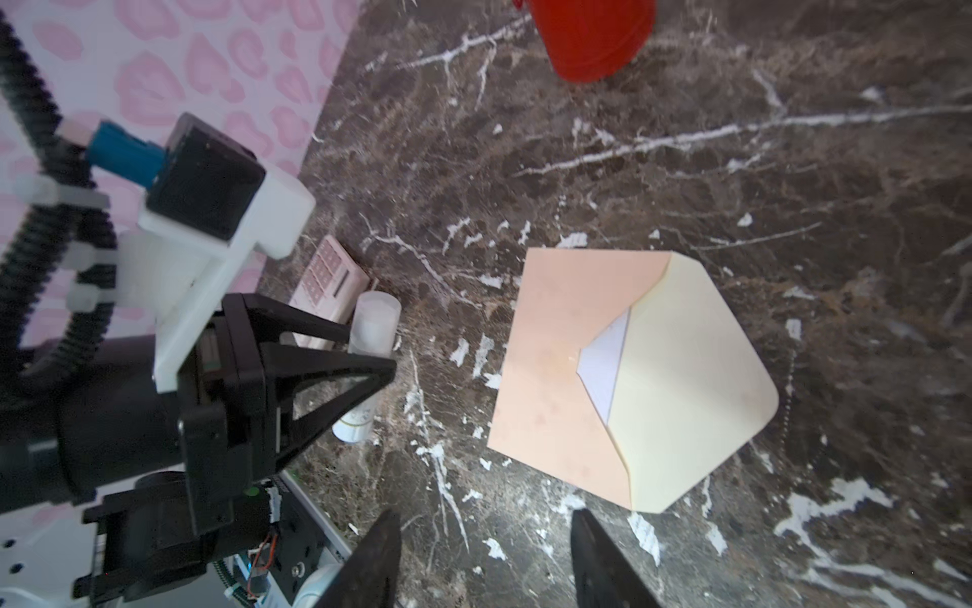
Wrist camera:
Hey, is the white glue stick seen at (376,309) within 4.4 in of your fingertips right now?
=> No
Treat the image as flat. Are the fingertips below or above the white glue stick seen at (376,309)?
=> Below
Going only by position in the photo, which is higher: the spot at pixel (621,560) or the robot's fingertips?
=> The robot's fingertips
